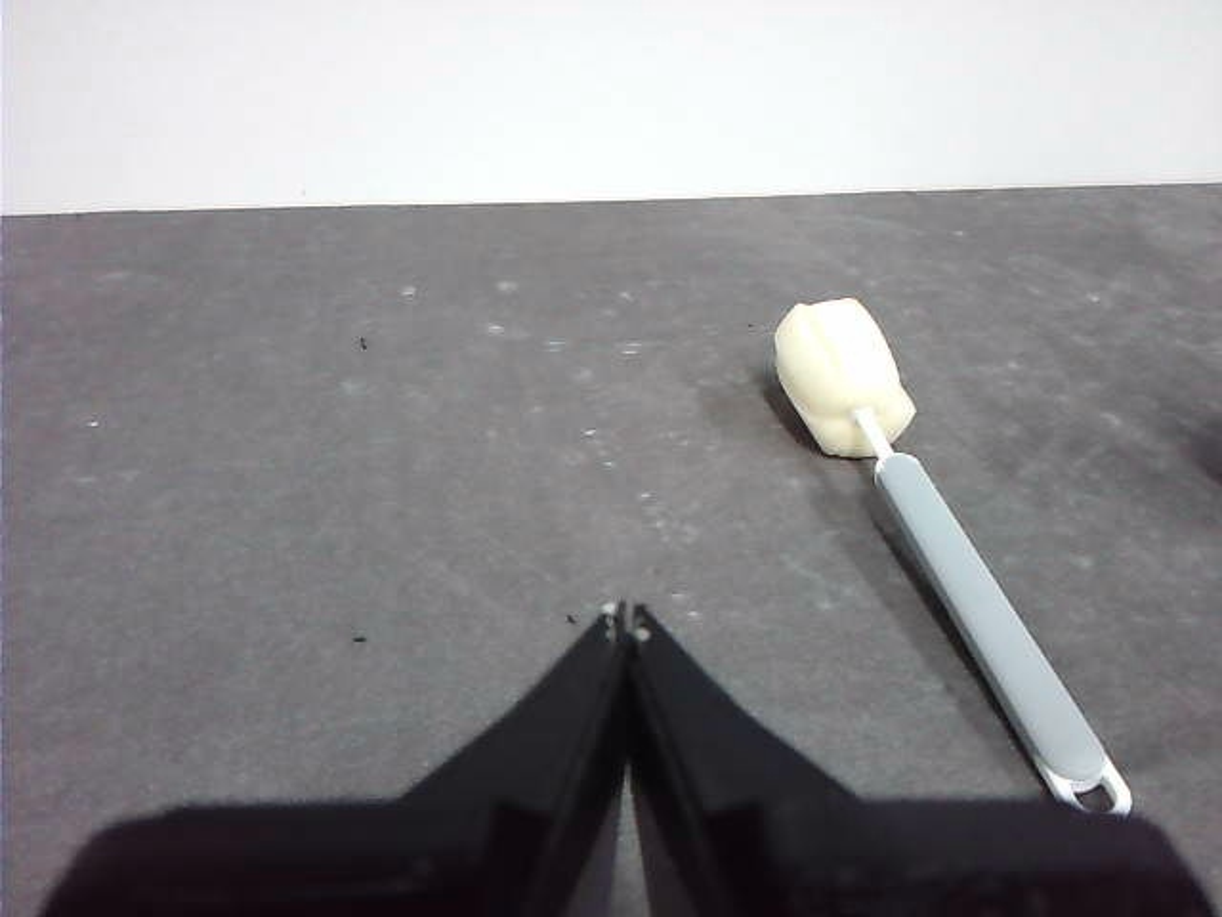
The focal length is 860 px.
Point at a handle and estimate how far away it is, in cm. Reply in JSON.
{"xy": [1066, 753], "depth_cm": 25.5}
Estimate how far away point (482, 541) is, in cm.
34.7
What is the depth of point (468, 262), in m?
0.616
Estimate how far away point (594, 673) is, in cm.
10.6
